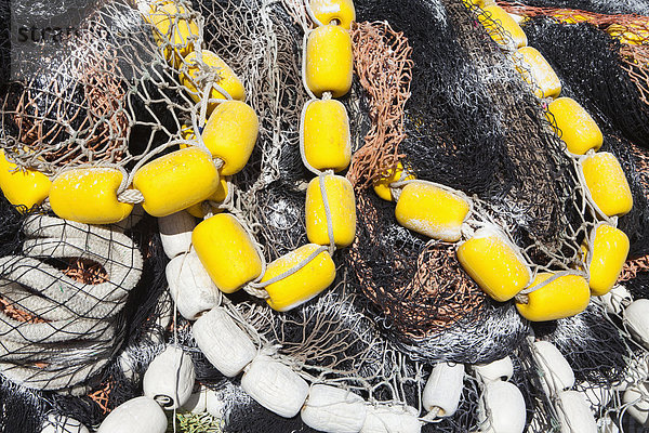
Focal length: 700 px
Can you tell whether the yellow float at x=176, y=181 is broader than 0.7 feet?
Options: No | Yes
No
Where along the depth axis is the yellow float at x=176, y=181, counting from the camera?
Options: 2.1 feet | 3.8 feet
3.8 feet
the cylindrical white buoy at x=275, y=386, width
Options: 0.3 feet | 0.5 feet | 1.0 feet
0.3 feet
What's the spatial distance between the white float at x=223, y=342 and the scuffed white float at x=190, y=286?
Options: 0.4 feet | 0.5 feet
0.4 feet
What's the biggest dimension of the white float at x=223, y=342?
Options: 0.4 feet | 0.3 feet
0.4 feet
